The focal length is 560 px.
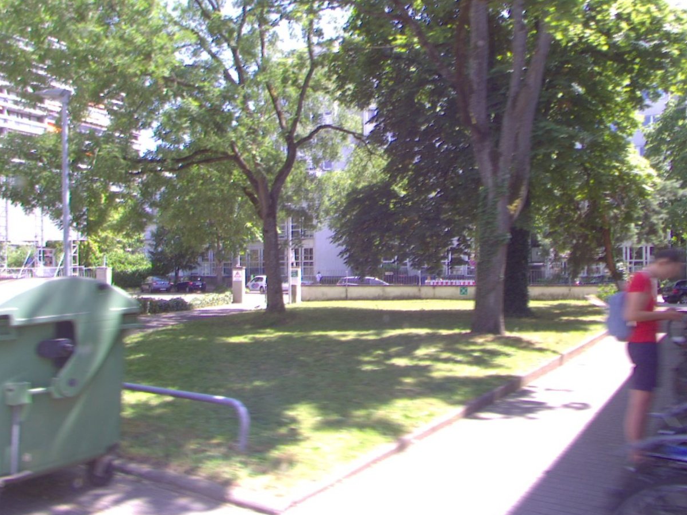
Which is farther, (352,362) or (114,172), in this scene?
(114,172)

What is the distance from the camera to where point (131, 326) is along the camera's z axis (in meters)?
4.05

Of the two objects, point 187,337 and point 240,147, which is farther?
point 240,147

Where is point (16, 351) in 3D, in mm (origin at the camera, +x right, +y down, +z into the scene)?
(-1985, 550, 3514)

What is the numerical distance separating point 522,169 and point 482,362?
4982mm

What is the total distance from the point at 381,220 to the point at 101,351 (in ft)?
52.6

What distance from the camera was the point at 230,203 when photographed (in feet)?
66.6

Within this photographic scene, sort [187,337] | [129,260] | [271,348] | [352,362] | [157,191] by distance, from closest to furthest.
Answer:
[352,362], [271,348], [187,337], [157,191], [129,260]

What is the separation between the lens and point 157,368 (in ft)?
26.6

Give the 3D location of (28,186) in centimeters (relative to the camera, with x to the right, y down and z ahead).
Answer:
(-792, -171, 1461)

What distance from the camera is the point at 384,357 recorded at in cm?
885

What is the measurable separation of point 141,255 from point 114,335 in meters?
75.1

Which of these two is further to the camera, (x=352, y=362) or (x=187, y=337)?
(x=187, y=337)

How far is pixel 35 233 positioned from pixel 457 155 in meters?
24.6

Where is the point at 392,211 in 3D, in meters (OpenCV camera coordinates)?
(1.88, -1.67, 21.41)

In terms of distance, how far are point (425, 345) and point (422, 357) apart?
118cm

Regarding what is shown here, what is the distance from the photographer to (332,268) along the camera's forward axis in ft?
196

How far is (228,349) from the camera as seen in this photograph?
1003 cm

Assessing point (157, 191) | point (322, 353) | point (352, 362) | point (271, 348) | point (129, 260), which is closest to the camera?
point (352, 362)

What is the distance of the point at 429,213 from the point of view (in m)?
17.3

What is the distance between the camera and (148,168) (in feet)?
52.1

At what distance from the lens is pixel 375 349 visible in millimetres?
9547

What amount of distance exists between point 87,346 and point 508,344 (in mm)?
7898
